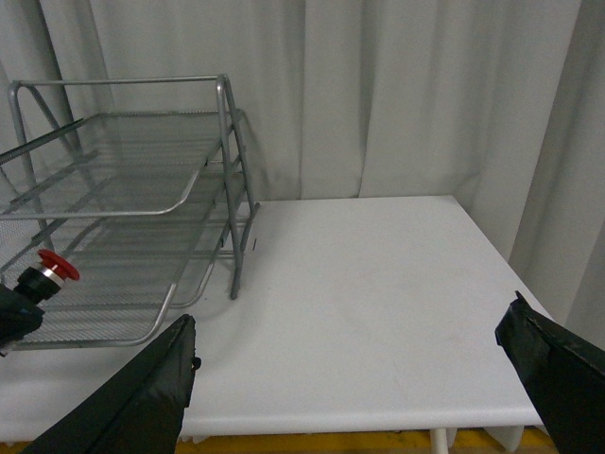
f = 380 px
At which pixel can you see a button, and how far away, in cm? Answer: (55, 267), 29.7 cm
Point to the white table, then give the depth in cm. Answer: (378, 283), 52.3 cm
Which is closest to the camera between the grey curtain near (407, 94) and the spot at pixel (537, 393)? Answer: the spot at pixel (537, 393)
